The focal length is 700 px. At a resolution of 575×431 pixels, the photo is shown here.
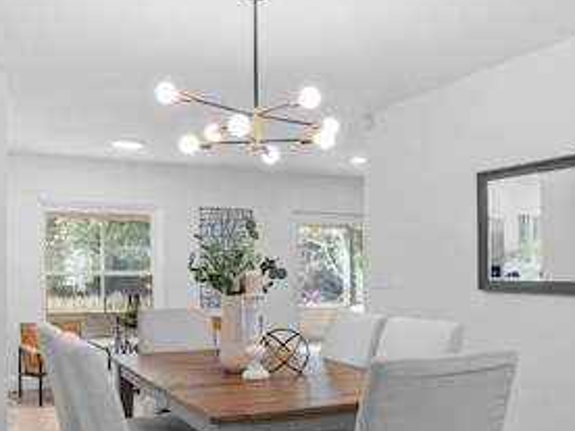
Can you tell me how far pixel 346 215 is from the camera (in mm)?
8688

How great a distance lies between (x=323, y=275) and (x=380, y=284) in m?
3.91

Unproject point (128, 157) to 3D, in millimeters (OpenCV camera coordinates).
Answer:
(-1621, -578, 7228)

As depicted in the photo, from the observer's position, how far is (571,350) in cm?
356

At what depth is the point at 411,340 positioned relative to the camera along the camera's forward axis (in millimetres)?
3020

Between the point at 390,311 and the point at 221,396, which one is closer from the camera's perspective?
the point at 221,396

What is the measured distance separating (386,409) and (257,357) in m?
1.13

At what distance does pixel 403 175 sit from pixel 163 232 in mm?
3464

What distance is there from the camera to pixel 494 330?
13.3ft

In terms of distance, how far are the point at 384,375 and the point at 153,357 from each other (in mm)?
2067

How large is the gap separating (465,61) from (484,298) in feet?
4.51

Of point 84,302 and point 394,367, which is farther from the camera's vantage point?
point 84,302

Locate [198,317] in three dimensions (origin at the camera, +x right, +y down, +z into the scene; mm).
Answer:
(-525, 611, 4137)

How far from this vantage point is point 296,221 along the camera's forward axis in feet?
27.5

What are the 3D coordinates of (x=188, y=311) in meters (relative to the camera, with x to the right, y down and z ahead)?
(-0.59, 0.58, 4.18)

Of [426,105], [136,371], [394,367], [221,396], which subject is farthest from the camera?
[426,105]

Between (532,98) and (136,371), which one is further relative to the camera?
(532,98)

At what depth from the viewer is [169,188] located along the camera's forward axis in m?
7.66

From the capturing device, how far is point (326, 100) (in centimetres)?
500

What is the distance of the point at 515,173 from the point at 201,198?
447 centimetres

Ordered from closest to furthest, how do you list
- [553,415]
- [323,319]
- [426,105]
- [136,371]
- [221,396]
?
[221,396]
[136,371]
[553,415]
[426,105]
[323,319]

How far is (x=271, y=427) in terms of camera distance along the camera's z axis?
2132 millimetres

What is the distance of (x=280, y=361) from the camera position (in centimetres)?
307
